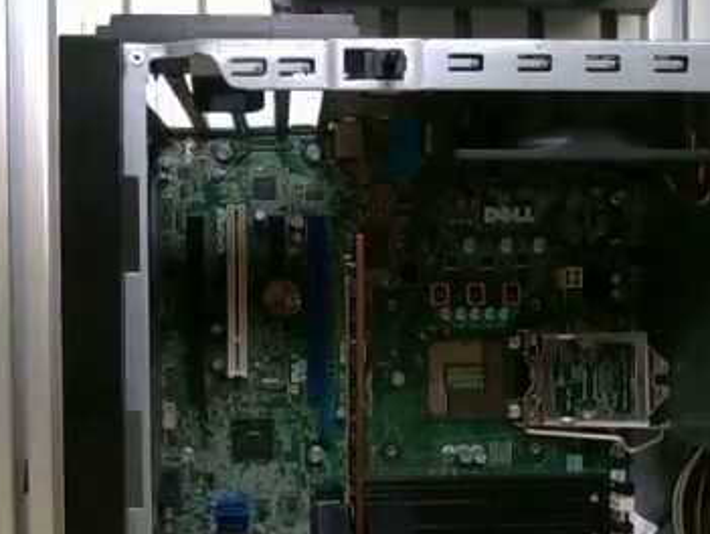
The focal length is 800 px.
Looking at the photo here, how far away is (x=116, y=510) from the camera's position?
24.9 cm

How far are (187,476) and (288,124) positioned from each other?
0.612ft

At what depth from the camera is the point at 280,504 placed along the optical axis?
40.6 centimetres

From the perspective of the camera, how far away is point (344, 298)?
15.97 inches

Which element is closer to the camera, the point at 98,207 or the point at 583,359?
the point at 98,207

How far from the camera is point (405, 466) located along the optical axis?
41.3 cm

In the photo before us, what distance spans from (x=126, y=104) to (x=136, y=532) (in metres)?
0.139

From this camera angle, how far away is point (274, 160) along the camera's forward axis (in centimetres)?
40.9

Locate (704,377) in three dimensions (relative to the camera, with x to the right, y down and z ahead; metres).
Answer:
(0.156, 0.050, 0.369)

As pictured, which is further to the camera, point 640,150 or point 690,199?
point 690,199

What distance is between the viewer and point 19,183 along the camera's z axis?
0.410 metres

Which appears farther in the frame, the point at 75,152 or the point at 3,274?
the point at 3,274

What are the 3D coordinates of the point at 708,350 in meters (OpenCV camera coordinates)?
(0.156, 0.037, 0.365)

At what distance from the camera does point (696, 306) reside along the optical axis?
375 mm

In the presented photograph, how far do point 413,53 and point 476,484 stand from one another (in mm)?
241

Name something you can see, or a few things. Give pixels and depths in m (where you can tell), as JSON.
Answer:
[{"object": "motherboard", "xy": [454, 322], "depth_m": 0.416}, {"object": "ram", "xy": [355, 385]}]

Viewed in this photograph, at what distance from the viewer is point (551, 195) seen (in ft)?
1.384

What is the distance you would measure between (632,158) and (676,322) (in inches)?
5.66
